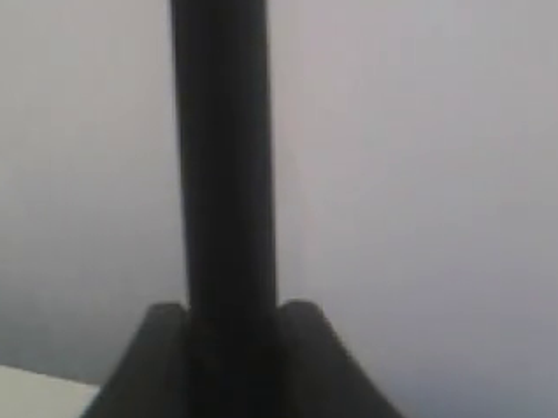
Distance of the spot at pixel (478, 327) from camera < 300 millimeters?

nope

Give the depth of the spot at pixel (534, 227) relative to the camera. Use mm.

401 millimeters

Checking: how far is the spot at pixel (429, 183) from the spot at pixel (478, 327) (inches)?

3 inches

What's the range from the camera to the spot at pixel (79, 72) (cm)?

46 centimeters

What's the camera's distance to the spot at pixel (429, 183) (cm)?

41 centimeters

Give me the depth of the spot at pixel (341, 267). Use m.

0.46 meters

